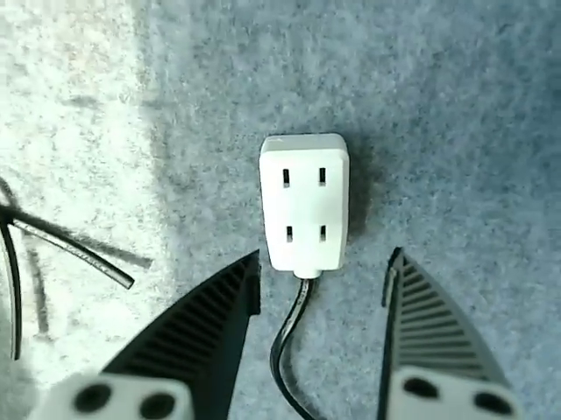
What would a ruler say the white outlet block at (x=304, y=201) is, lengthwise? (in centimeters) 5.7 cm
